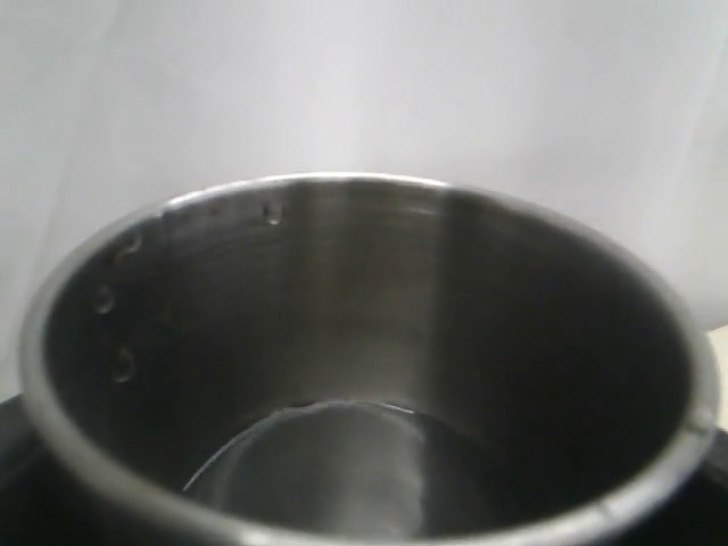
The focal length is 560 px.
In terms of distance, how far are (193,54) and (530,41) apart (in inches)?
4.78

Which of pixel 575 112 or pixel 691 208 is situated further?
pixel 691 208

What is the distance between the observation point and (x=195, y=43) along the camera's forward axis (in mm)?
153

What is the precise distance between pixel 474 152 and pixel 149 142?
117 millimetres

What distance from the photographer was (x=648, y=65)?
0.24m

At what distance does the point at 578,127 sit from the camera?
236mm

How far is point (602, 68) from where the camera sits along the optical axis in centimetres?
22.9

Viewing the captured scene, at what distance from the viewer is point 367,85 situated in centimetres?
18.2

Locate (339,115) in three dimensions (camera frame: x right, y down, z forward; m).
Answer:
(-0.007, -0.043, 0.182)

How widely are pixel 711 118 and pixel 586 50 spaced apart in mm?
103

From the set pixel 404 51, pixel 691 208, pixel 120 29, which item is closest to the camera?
pixel 120 29

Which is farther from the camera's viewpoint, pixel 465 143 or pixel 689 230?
pixel 689 230

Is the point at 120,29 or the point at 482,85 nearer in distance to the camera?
the point at 120,29

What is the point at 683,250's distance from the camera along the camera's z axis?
0.31 meters

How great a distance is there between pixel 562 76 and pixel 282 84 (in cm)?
11.6

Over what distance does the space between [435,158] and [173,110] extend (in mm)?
94

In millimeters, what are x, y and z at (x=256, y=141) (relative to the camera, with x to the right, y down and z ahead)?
(-33, -33, 174)

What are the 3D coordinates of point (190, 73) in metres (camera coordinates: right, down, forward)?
(-0.048, -0.049, 0.158)

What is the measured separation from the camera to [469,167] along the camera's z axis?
0.22 meters

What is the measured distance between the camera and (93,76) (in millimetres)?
152

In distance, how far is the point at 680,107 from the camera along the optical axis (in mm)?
263

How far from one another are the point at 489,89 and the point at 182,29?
0.11m

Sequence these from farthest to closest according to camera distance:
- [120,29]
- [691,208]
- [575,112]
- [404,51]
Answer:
[691,208], [575,112], [404,51], [120,29]
